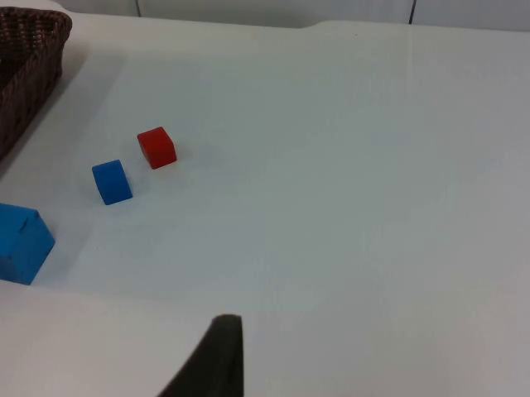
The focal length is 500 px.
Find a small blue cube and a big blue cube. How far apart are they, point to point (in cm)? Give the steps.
Small blue cube: pixel (112, 181), depth ≈ 49.5 cm
Big blue cube: pixel (21, 241), depth ≈ 43.1 cm
Offset in the image plane ≈ 7.9 cm
Depth offset = 49.5 - 43.1 = 6.4 cm
Total distance = √(offset in the image plane² + depth offset²) = √(7.9² + 6.4²) = 10.2 cm
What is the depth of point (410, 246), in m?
0.47
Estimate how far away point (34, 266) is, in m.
0.45
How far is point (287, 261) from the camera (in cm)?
46.2
